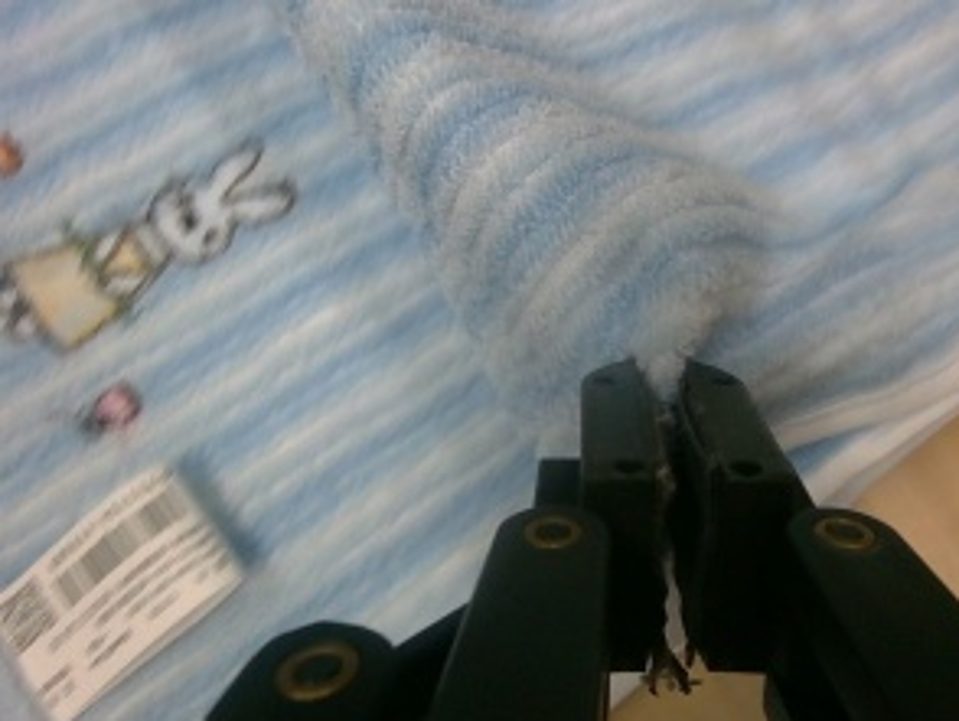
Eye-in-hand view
Operator: If an object at the centre and the barcode label near (161, 513) were listed from right to left, would the barcode label near (161, 513) be listed before or after the centre object?
Robot: after
Operator: Is the barcode label near (161, 513) more or less of a hazard to an arm working on the left side of the view than to one on the right?
Robot: more
